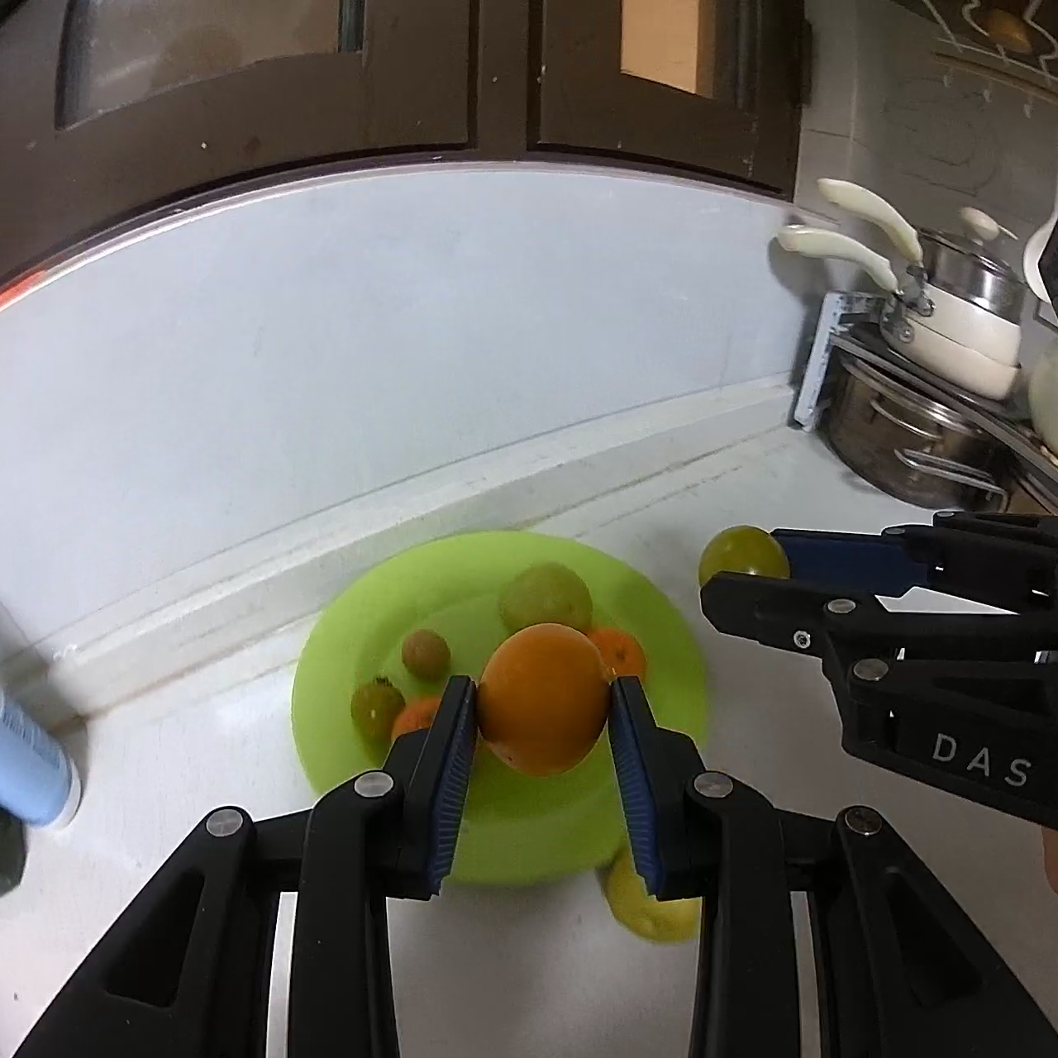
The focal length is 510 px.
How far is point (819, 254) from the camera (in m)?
0.333
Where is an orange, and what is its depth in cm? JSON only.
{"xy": [540, 702], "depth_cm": 10.5}
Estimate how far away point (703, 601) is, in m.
0.141
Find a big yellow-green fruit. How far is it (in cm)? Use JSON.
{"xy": [743, 550], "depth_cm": 14.7}
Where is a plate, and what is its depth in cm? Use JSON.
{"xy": [527, 830], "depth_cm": 20.1}
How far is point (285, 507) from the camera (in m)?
0.266
